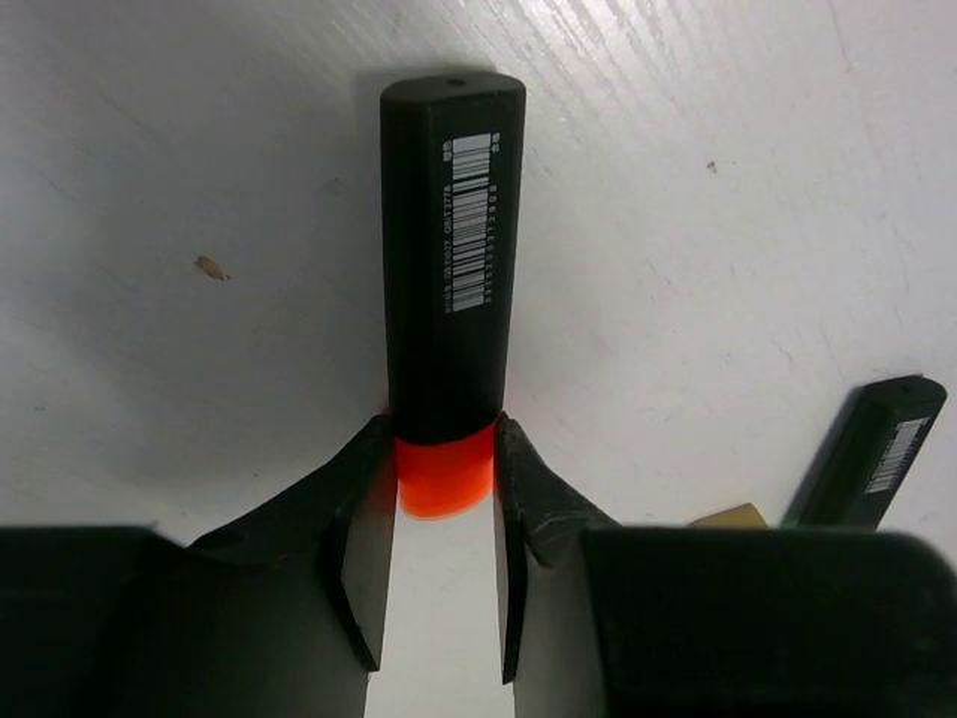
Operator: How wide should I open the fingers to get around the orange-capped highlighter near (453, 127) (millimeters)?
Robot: Width-wise, the orange-capped highlighter near (453, 127) comes in at 24 mm.
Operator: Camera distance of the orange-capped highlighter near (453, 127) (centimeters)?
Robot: The orange-capped highlighter near (453, 127) lies at roughly 9.0 cm from the camera.
